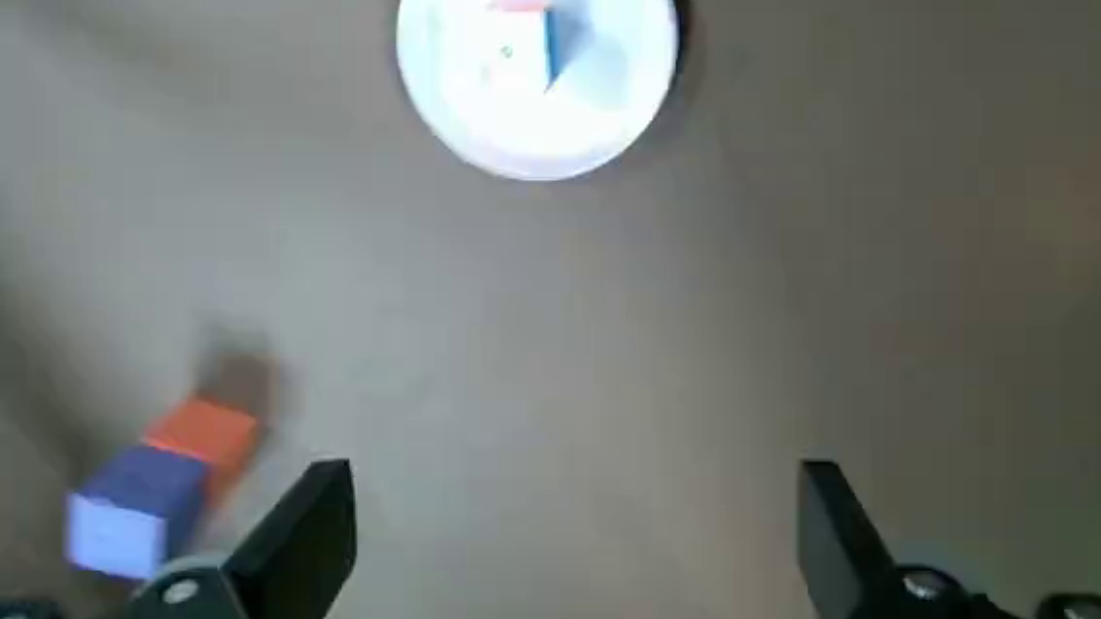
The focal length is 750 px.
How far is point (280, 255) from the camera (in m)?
0.58
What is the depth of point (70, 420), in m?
0.63
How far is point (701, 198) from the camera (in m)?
0.54
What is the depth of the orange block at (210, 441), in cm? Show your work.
Actual size ≈ 7.1 cm
Opposite edges: (176, 410), (242, 470)
Size in the image = sqrt((242 - 176)^2 + (470 - 410)^2) = 89 px
Depth = focal length * actual size / size in the image = 750 * 7.1 / 89 = 59.8 cm
